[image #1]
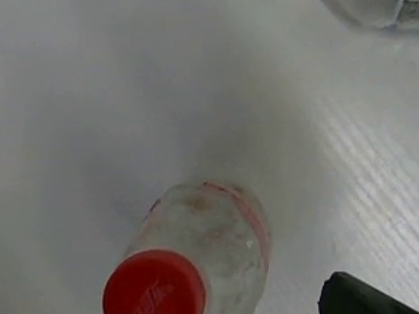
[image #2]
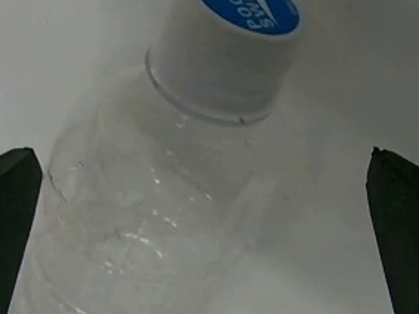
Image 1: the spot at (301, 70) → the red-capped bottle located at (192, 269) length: 0.169 meters
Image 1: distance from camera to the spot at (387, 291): 0.306 meters
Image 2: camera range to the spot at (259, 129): 0.188 meters
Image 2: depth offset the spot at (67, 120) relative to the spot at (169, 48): 0.034 meters
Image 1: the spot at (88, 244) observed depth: 0.330 meters
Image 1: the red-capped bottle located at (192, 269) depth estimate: 0.172 meters
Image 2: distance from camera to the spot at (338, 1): 0.152 meters
